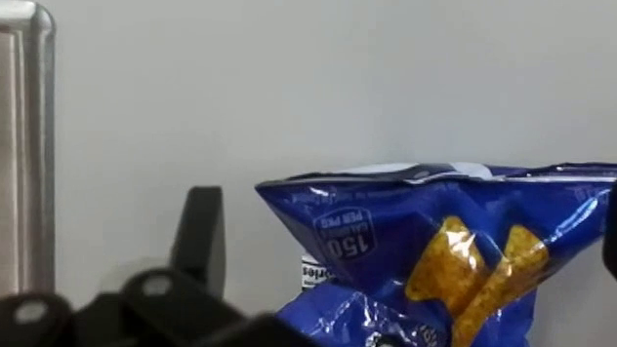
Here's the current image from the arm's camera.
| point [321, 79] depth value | 26.4 cm |
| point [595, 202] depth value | 24.7 cm |
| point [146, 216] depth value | 28.1 cm |
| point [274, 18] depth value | 25.5 cm |
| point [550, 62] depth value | 26.5 cm |
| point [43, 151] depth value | 26.8 cm |
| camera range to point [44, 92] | 26.1 cm |
